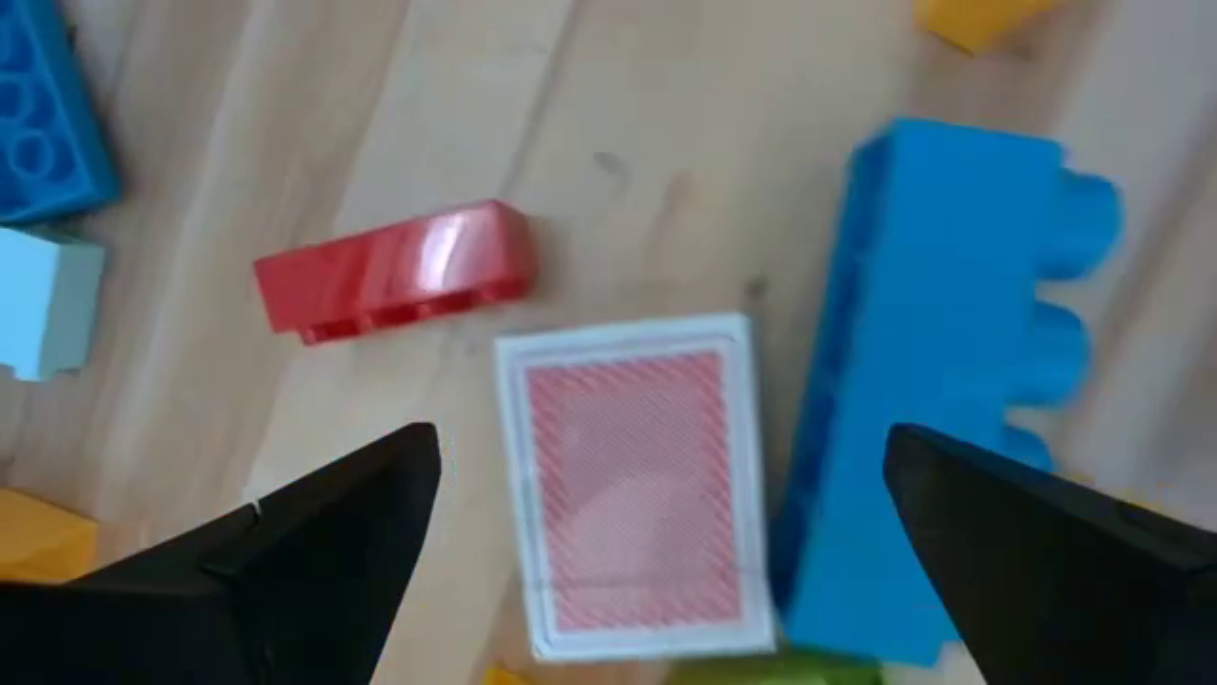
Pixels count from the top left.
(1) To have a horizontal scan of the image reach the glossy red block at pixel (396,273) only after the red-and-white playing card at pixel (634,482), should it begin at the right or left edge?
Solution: Right
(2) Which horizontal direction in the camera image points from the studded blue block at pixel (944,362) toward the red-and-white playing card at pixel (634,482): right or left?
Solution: Left
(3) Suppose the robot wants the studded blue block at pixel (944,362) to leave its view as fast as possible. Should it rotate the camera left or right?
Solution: Left
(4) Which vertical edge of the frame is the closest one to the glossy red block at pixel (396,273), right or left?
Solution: Left
